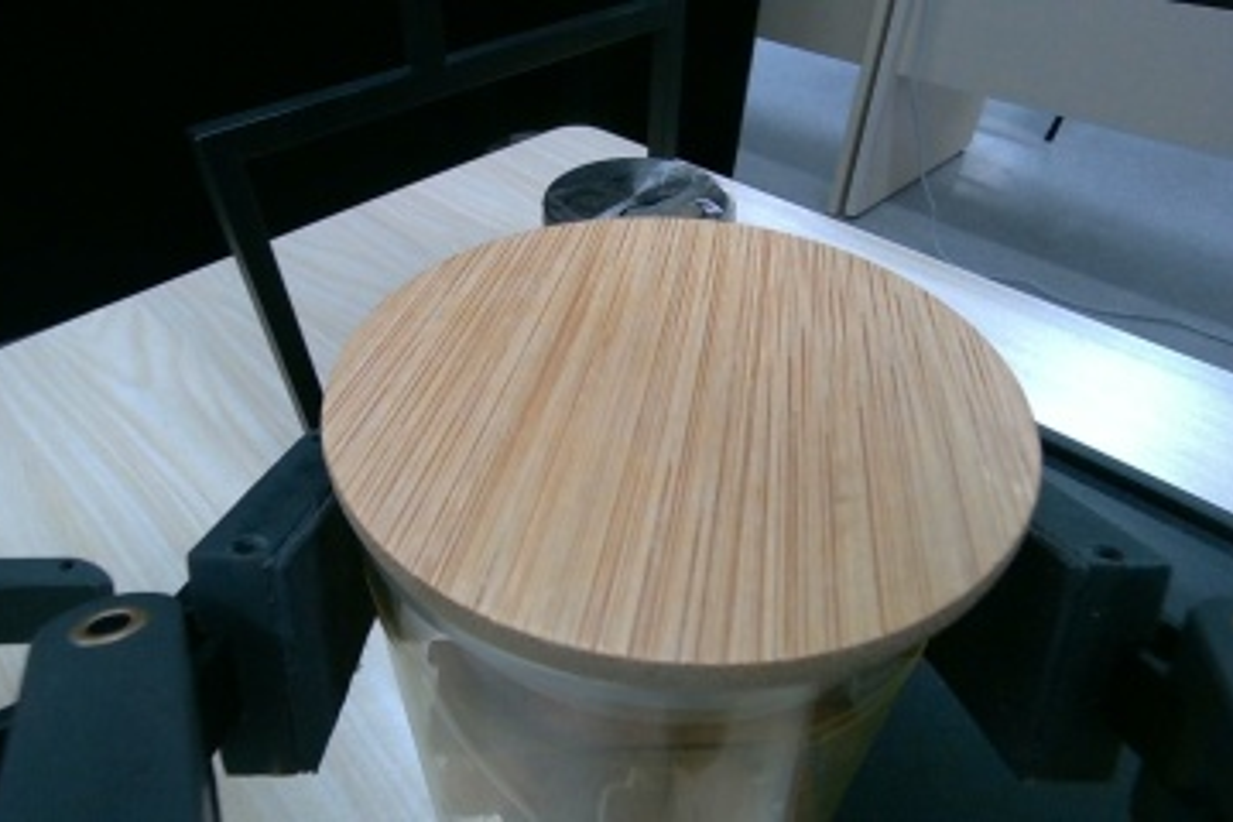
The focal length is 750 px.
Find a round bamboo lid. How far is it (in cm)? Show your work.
Position in the image: (683, 436)
Edge pixels: (327, 452), (1039, 452)
Apparent size = 1039 - 327 = 712 px
True size: about 6.2 cm
Depth = focal length * true size / apparent size = 750 * 6.2 / 712 = 6.5 cm
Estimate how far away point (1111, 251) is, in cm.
164.9
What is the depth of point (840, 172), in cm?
168.3
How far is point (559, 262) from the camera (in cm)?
9.1
